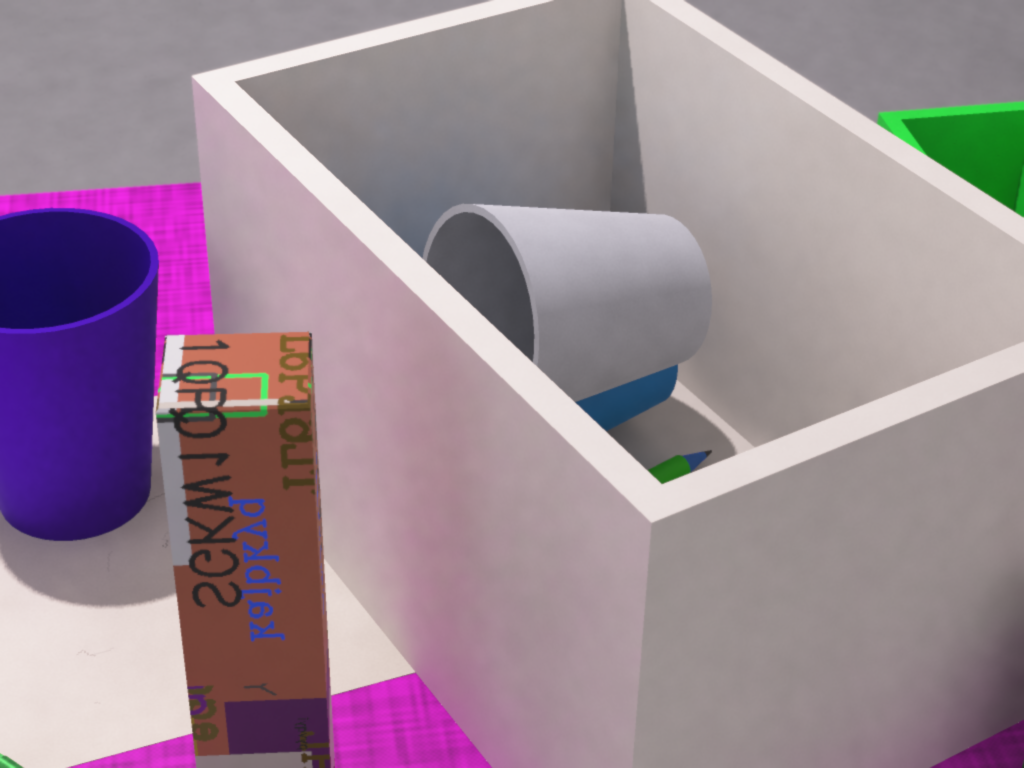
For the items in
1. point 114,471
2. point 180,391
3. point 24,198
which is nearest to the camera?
point 180,391

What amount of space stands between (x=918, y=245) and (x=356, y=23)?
231.5 cm

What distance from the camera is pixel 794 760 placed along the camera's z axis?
2.055 ft

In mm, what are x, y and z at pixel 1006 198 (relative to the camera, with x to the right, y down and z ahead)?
(238, -89, 928)

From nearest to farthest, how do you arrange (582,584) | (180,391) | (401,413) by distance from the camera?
(180,391) < (582,584) < (401,413)

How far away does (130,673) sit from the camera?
2.327 ft

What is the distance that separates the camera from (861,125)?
2.306 feet

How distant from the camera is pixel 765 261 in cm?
77.1

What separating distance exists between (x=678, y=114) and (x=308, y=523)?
310 millimetres

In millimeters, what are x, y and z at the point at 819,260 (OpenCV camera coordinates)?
(118, -47, 739)

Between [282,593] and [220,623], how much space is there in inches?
0.86

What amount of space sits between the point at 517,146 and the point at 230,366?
0.984ft

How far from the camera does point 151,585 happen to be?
748 mm

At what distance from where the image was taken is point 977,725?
682mm

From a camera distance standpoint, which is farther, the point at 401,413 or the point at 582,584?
the point at 401,413

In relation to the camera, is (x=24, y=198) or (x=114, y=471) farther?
(x=24, y=198)

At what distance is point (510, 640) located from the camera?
62.8cm

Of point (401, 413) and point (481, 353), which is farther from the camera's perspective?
point (401, 413)

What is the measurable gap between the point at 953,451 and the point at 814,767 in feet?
0.405

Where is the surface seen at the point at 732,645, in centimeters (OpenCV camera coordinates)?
(6.5, 7.8, 57.3)

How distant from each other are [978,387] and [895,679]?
4.50 inches

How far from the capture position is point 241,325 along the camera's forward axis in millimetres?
762

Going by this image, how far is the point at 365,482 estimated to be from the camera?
2.288 ft
